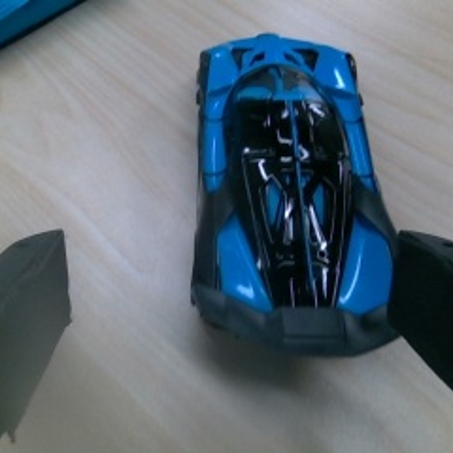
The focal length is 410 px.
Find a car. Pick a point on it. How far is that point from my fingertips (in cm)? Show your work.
Where the fingertips would meet: at (224, 249), depth ≈ 11.2 cm
Car: at (297, 231), depth ≈ 12.5 cm
Ahead = object depth − fingertip depth = 12.5 − 11.2 = 1.3 cm
Right of the fingertips ≈ 2.3 cm
Down from the fingertips ≈ -0.5 cm
Total distance = √(ahead² + right² + down²) = √(1.3² + 2.3² + (-0.5)²) = 2.7 cm
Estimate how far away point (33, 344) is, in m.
0.079
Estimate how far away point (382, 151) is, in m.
0.177
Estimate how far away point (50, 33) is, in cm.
22.3
